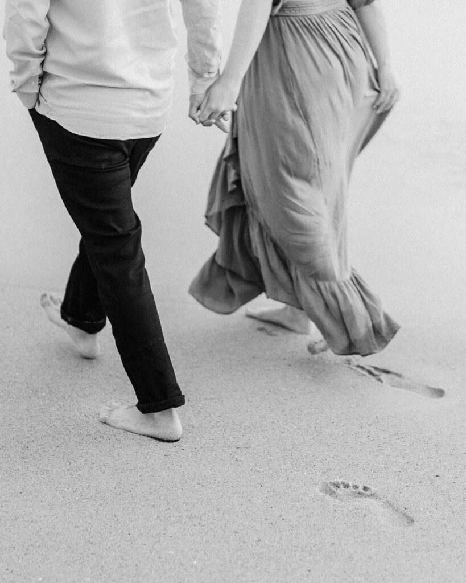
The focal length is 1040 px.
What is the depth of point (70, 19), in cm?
230.8
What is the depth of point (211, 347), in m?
3.37
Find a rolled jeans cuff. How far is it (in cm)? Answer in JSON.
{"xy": [162, 405], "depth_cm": 264.3}
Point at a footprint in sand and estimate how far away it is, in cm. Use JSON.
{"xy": [396, 380], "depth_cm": 316.7}
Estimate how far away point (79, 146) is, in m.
2.40
